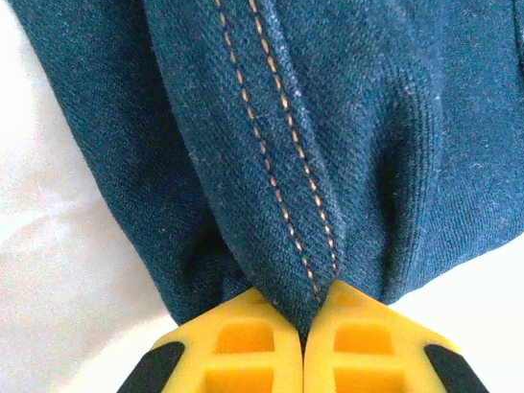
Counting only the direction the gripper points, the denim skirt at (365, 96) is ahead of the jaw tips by 0.9cm.
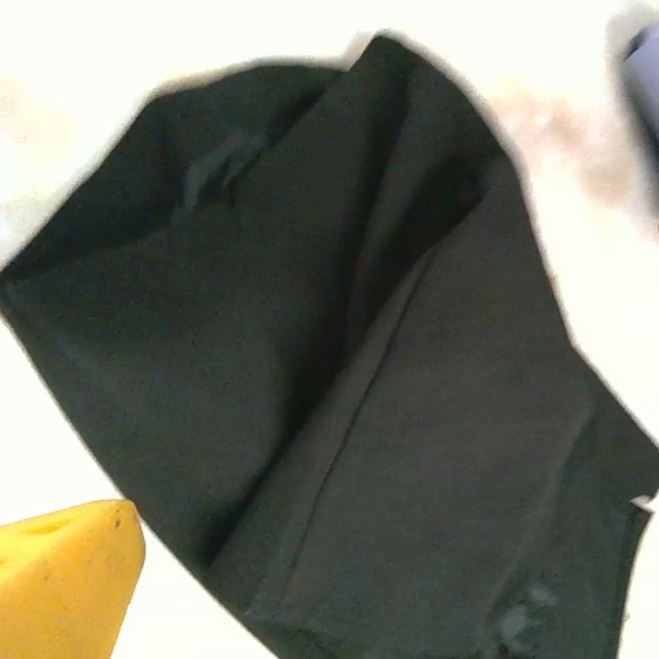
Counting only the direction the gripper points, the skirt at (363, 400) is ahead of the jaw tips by 17.1cm.
